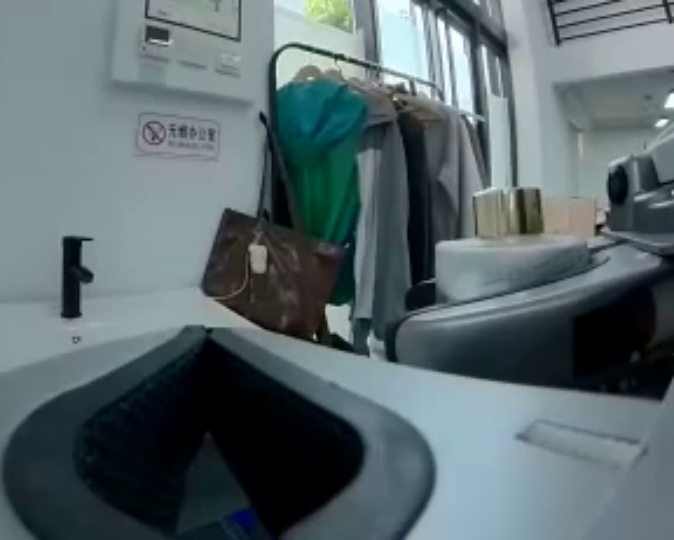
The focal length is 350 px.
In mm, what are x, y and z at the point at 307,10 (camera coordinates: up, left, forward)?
(1237, 57, 1439)

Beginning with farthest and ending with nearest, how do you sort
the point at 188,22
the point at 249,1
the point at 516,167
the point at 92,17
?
the point at 516,167
the point at 249,1
the point at 188,22
the point at 92,17

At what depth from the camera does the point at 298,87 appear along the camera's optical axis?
0.999m

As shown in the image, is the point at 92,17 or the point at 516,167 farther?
the point at 516,167

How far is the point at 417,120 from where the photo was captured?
3.945 feet

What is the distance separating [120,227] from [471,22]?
11.165 ft

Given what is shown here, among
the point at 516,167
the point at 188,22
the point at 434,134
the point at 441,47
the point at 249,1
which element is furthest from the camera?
the point at 516,167

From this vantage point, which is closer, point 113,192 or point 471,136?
point 113,192

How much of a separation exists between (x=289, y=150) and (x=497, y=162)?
3020 millimetres

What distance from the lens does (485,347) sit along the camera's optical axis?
12.1 centimetres

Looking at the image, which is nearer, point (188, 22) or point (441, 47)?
point (188, 22)

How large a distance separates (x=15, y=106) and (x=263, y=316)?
0.789 m

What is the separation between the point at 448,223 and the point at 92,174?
46.79 inches

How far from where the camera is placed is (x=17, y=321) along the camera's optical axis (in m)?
0.523

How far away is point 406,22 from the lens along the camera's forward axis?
2079mm

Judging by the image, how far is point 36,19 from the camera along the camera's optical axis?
43.5cm

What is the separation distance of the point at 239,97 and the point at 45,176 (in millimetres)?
557

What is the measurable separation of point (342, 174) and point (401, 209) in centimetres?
19.7

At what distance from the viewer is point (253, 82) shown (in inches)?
34.79

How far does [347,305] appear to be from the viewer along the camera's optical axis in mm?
1174

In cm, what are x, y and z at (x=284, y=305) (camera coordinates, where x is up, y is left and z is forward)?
(-9.3, 13.2, 94.5)

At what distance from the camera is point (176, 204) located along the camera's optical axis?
83.3 cm

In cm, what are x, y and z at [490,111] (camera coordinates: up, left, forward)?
(137.0, -151.6, 321.3)
